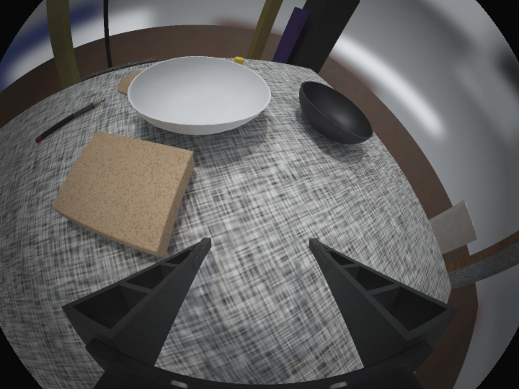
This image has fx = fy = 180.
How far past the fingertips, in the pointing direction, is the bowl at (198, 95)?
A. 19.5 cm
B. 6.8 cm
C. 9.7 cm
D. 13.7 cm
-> D.
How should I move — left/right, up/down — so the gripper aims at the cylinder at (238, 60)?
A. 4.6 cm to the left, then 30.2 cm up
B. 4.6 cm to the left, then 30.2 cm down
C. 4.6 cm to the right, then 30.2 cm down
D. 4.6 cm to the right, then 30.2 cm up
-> A.
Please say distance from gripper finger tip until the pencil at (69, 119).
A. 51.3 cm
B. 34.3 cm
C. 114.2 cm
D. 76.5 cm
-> B.
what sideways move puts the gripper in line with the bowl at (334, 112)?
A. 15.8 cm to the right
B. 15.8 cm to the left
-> A.
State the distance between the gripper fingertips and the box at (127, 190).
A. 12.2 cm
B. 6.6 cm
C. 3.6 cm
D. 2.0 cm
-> A.
